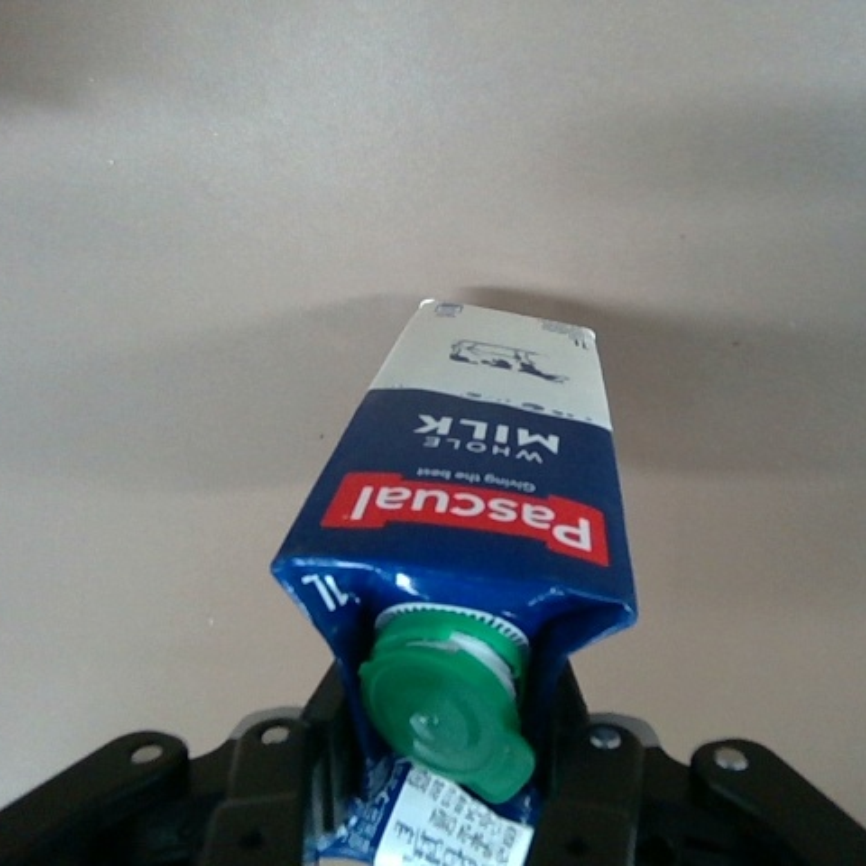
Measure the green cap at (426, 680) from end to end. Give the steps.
Real size ≈ 2.8 cm
Edges: (371, 651), (520, 730)
Size in pixels = √((520 - 371)² + (730 - 651)²) = 169 px
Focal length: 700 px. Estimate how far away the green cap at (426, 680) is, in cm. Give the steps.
Depth = focal length × real size / size in pixels = 700 × 2.8 / 169 = 11.6 cm
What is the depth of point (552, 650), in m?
0.121
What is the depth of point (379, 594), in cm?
11.8
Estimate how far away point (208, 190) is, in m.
0.324
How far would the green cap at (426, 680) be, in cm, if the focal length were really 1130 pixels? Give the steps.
Depth = focal length × real size / size in pixels = 1130 × 2.8 / 169 = 18.7 cm
